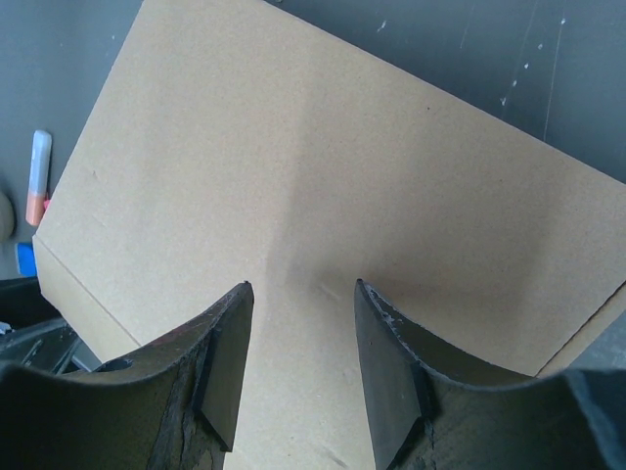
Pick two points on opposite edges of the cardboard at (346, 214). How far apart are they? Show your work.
Actual span ≈ 17.7 cm
Edge pixels: (236, 436), (415, 78)
Apparent span = sqrt((415 - 236)^2 + (436 - 78)^2) = 400 px
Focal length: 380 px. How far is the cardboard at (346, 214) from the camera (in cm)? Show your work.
Depth = focal length * actual span / apparent span = 380 * 17.7 / 400 = 16.8 cm
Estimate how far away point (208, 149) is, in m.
0.18
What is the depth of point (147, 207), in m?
0.20
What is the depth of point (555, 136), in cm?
17.0
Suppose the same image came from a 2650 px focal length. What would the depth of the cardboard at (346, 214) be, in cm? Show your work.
Depth = focal length * actual span / apparent span = 2650 * 17.7 / 400 = 117.3 cm
